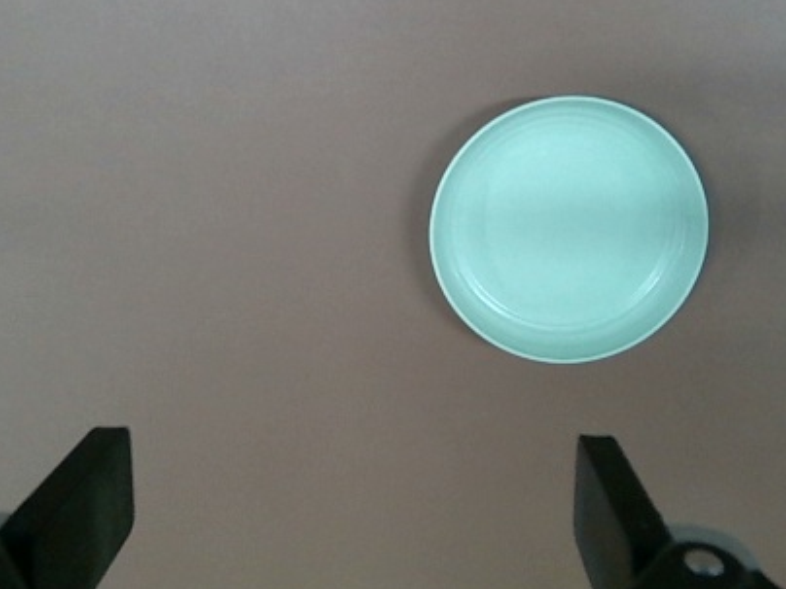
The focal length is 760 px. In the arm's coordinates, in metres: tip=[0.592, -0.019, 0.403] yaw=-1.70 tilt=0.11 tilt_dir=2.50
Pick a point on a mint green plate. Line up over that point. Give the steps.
Mint green plate: at (572, 208)
Going straight down, the gripper lands at: (417, 172)
Offset right in the image: about 0.115 m
Offset up in the image: about -0.028 m
Image right, in the arm's axes = (cos(yaw), sin(yaw)) = (cos(-1.70), sin(-1.70)) = (-0.129, -0.992)
Image up, in the arm's axes = (-sin(yaw), cos(yaw)) = (0.992, -0.129)
Move = offset right * image right + offset up * image up = 0.115 * (-0.129, -0.992) + (-0.028) * (0.992, -0.129) = (-0.043, -0.110) m
Target = tip + move = (0.592, -0.019) + (-0.043, -0.110) = (0.549, -0.129) m
Length of the move = sqrt((-0.043)^2 + (-0.110)^2) = 0.118 m
Lined up before moving (within 0.02 m)? 0.118 >= 0.02, so no
